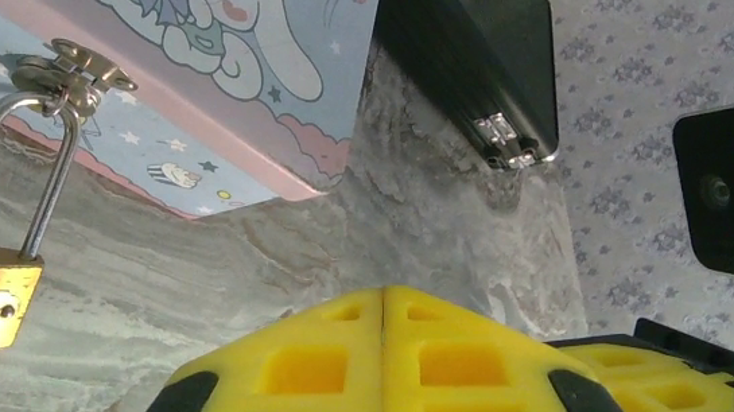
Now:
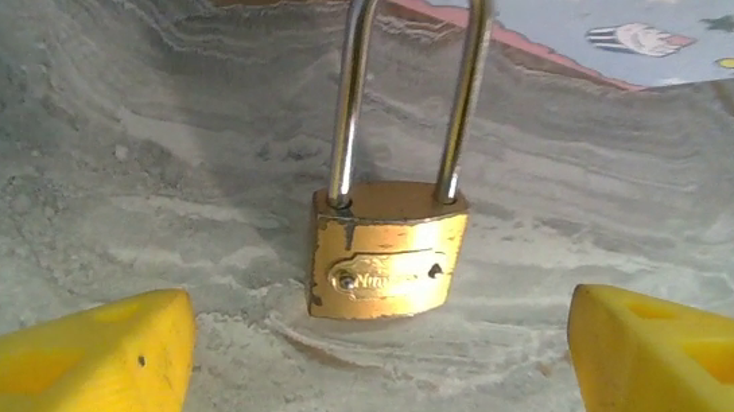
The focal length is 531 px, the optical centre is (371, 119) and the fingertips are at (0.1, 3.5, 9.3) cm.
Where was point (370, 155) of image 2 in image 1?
out of view
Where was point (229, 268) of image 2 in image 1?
out of view
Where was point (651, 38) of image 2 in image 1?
[180, 174]
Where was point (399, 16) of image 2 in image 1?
[22, 142]
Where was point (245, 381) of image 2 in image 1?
out of view
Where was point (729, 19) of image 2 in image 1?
[209, 163]
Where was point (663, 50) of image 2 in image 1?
[189, 183]
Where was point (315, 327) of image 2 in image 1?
out of view
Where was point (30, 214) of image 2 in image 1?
out of view
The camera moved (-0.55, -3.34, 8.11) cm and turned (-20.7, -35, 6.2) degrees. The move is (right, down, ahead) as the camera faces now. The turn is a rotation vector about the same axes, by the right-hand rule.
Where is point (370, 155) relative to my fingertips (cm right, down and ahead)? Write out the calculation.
Match in image 1: out of view, so can't triangulate
Depth by eye ~ 11.8 cm
Right of the camera = (x - centre x) * depth / focal length = (370 - 371) * 11.8 / 531 = 0.0 cm
Down from the camera = (y - centre y) * depth / focal length = (155 - 119) * 11.8 / 531 = 0.8 cm
From the fingertips = (right, down, depth) - fingertips = (0.0, 0.8, 11.8) - (0.1, 3.5, 9.3) = (-0.1, -2.7, 2.5) cm
Would the fingertips close on that exact spot? no
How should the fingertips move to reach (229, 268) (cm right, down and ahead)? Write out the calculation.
Match in image 1: out of view, so can't triangulate
Depth by eye ~ 10.8 cm
Right of the camera = (x - centre x) * depth / focal length = (229 - 371) * 10.8 / 531 = -2.9 cm
Down from the camera = (y - centre y) * depth / focal length = (268 - 119) * 10.8 / 531 = 3.0 cm
From the fingertips = (right, down, depth) - fingertips = (-2.9, 3.0, 10.8) - (0.1, 3.5, 9.3) = (-3.0, -0.5, 1.5) cm
Would the fingertips close on that exact spot? no
